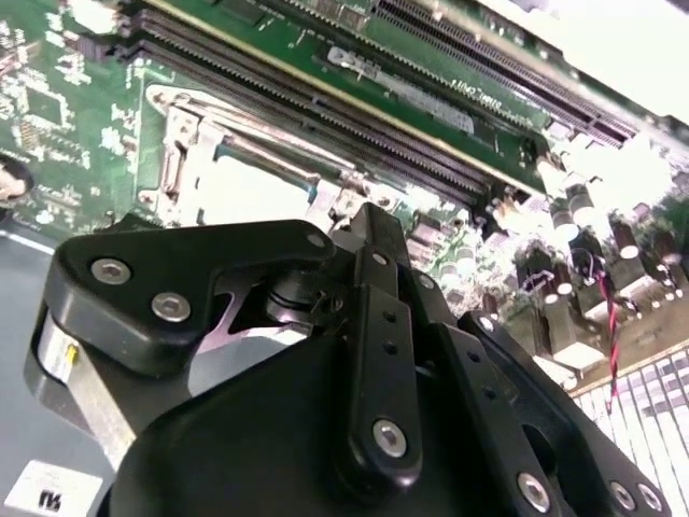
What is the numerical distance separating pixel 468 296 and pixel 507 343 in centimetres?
9.7

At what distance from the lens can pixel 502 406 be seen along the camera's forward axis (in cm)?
7.9

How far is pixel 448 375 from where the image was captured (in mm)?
86

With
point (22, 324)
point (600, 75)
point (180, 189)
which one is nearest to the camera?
point (600, 75)

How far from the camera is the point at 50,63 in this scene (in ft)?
0.51

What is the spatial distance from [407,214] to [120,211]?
0.14 metres

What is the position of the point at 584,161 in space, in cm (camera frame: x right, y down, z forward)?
(8.5, -3.3, 14.9)

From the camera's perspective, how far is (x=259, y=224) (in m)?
0.11

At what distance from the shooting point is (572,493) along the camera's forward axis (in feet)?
0.27

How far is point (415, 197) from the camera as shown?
0.564 ft

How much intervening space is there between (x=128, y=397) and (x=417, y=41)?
0.399 ft

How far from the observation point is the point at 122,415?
0.06m

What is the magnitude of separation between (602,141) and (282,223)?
104mm

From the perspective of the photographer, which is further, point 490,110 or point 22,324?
point 22,324

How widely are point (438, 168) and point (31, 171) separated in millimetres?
187

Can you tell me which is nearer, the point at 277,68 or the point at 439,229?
the point at 277,68

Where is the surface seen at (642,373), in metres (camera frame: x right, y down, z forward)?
(0.117, 0.046, 0.165)

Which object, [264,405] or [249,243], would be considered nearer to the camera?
[264,405]

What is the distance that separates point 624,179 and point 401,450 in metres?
0.14

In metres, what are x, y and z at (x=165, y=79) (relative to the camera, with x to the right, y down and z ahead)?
(-0.064, -0.064, 0.153)

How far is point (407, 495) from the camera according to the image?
0.06m

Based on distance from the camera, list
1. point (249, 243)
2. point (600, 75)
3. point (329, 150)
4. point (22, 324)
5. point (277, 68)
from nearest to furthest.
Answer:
1. point (600, 75)
2. point (249, 243)
3. point (277, 68)
4. point (329, 150)
5. point (22, 324)

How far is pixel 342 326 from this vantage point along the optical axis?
92mm
